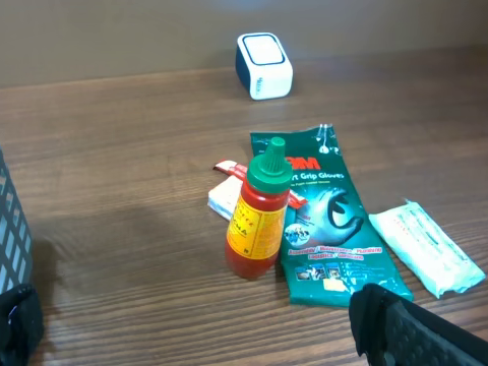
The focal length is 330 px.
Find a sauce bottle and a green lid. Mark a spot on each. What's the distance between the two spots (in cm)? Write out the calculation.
Sauce bottle: pixel (255, 229), depth ≈ 32.2 cm
Green lid: pixel (268, 169), depth ≈ 28.7 cm
Difference in the image plane ≈ 5.7 cm
Depth difference = 32.2 − 28.7 = 3.5 cm
Total distance = √(difference in the image plane² + depth difference²) = √(5.7² + 3.5²) = 6.7 cm
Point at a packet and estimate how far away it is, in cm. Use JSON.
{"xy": [447, 270], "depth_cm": 36.6}
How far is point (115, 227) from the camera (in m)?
0.432
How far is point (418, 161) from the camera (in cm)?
53.9
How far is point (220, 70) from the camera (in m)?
0.741
